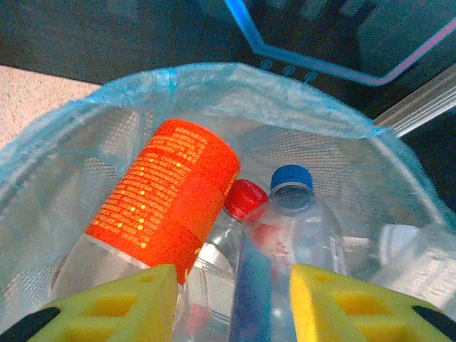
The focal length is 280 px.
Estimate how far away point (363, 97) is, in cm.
46.5
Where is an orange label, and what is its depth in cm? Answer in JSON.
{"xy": [157, 217], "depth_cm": 12.4}
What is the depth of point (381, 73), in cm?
41.1
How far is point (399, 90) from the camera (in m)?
0.442
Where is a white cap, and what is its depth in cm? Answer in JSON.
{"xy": [395, 235], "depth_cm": 19.3}
